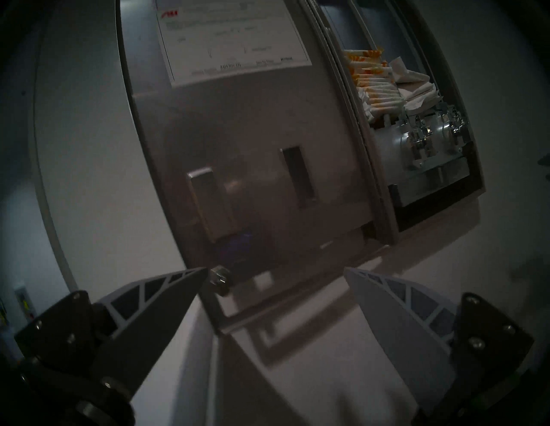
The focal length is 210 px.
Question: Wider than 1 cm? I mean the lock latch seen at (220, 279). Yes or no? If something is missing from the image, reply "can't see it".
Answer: yes

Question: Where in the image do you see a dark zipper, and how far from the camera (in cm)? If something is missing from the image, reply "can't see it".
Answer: can't see it

